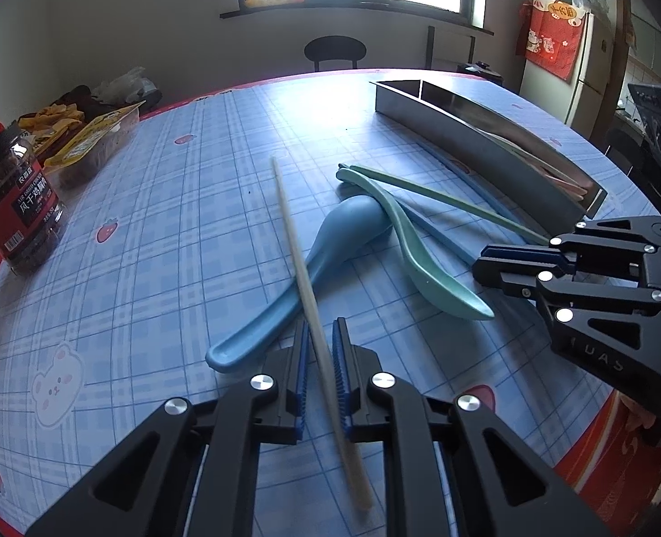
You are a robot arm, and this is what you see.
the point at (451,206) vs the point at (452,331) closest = point at (452,331)
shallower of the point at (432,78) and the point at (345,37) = point at (432,78)
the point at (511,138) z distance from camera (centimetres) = 23.5
